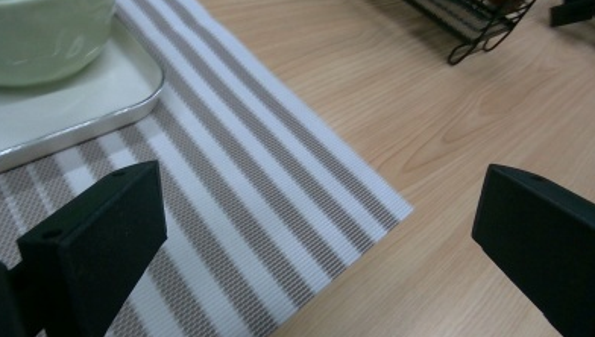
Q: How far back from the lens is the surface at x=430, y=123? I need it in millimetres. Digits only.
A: 252
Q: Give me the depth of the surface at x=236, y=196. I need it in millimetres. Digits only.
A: 180
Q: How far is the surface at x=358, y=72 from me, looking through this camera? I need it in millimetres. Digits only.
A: 273
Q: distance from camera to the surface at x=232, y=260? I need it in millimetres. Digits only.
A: 159
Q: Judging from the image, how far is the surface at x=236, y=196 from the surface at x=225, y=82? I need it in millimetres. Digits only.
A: 94
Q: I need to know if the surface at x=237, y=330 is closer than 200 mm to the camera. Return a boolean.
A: True
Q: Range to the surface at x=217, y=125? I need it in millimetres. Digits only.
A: 208
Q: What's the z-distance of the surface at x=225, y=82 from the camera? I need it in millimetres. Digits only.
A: 232
